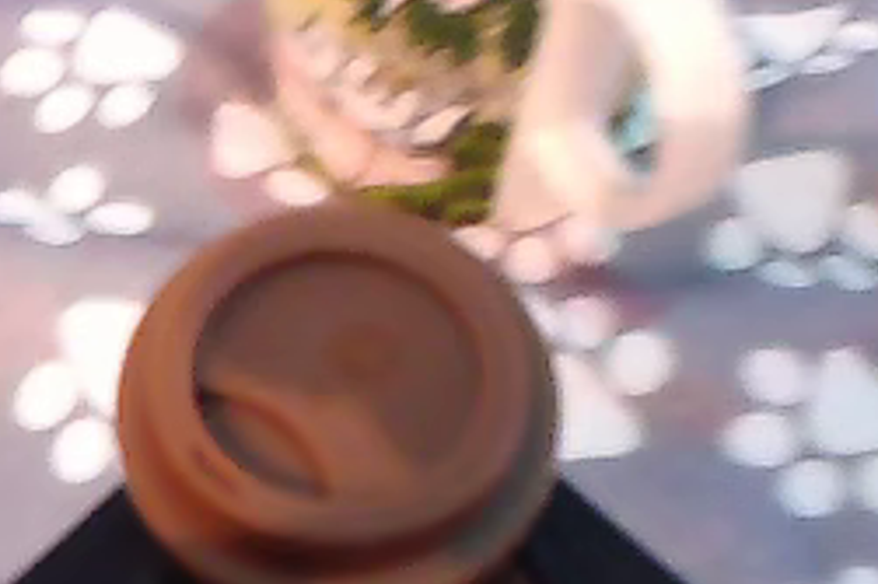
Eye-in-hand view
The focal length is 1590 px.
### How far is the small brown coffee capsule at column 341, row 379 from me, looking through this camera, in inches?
About 4.1 in.

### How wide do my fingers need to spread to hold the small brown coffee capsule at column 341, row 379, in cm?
About 2.8 cm.

